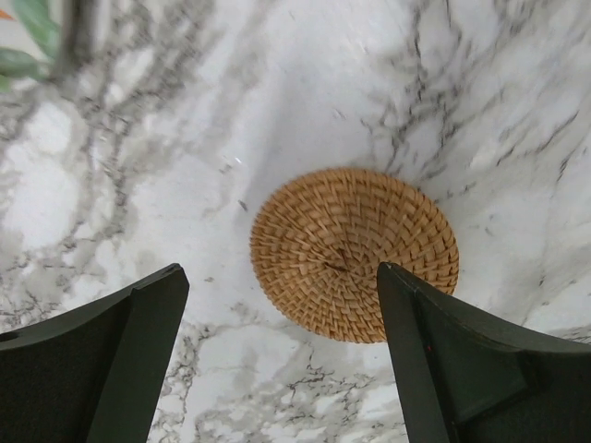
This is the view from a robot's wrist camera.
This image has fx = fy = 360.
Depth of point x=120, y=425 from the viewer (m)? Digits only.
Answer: 0.094
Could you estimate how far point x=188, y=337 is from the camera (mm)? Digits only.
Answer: 237
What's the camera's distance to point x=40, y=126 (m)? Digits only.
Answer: 0.190
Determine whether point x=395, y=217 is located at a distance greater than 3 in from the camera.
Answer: Yes
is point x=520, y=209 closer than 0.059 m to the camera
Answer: No
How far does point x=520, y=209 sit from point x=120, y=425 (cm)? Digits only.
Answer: 15.8
